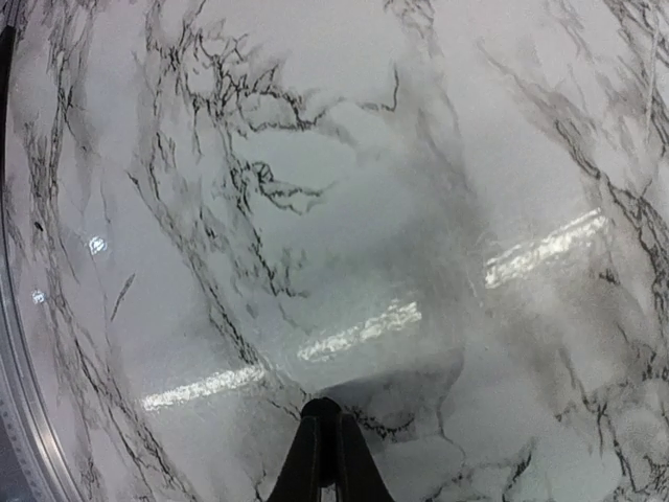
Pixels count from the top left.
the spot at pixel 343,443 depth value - 75 millimeters
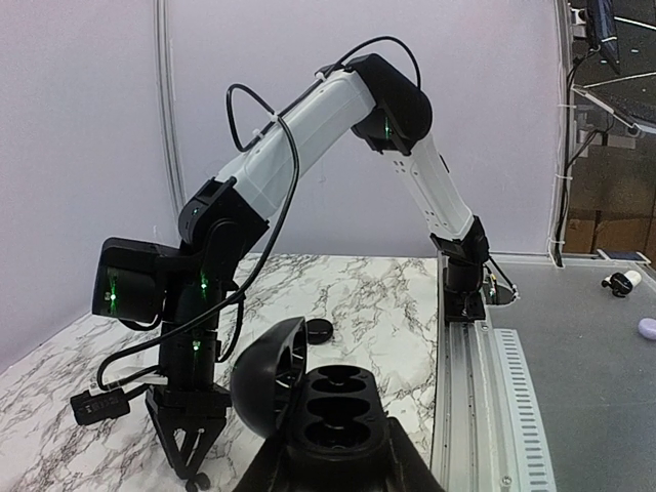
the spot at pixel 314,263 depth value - 792 millimeters
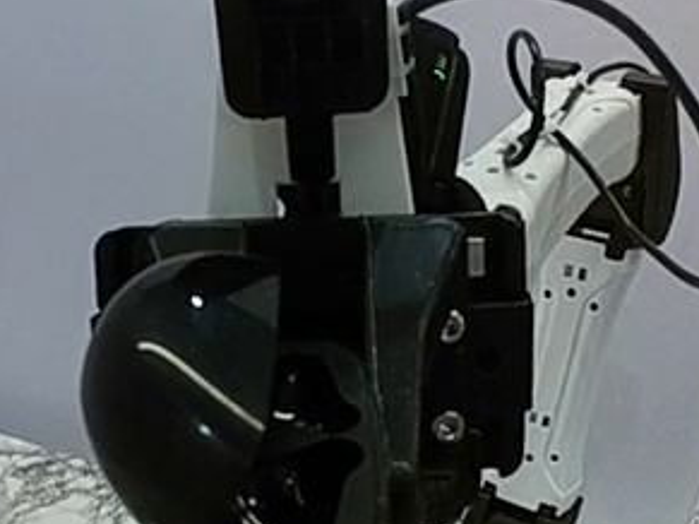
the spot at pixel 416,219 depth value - 169 millimeters
